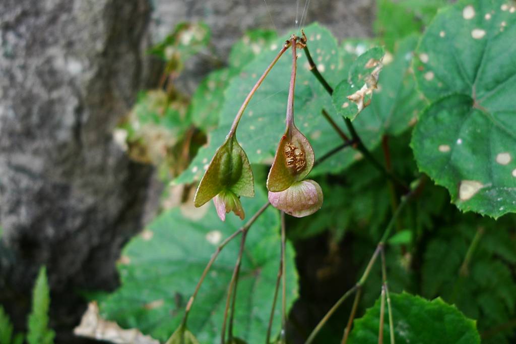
* **the winged seed capsule at pixel x=227, y=179 depth estimate:** 15.3 cm
* **the hanging fruit cluster at pixel x=282, y=171 depth estimate:** 14.8 cm
* **the leaf with white spots at pixel x=183, y=267 depth estimate:** 25.8 cm
* **the branching stem at pixel x=351, y=128 depth estimate:** 19.9 cm
* **the green leaf at pixel x=275, y=103 depth estimate:** 20.8 cm
* **the plant stem at pixel x=236, y=234 depth estimate:** 18.6 cm
